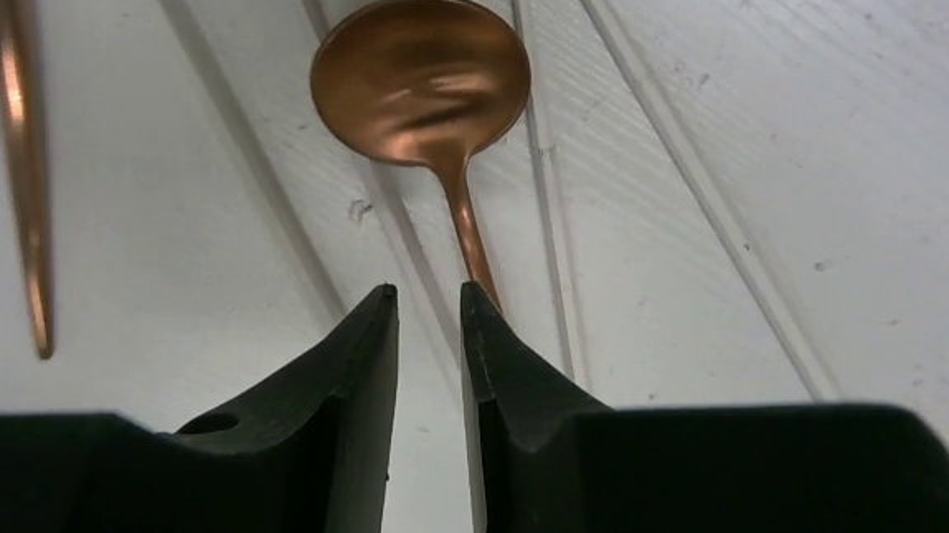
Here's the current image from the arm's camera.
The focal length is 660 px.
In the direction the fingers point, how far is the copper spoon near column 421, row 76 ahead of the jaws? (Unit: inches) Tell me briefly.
1.2 in in the pointing direction.

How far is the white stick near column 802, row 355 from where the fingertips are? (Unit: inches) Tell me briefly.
4.9 in, roughly.

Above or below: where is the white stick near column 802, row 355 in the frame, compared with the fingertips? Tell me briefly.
In the frame, the white stick near column 802, row 355 is below the fingertips.

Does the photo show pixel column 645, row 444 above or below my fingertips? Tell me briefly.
Pixel column 645, row 444 appears below the fingertips in the photo.

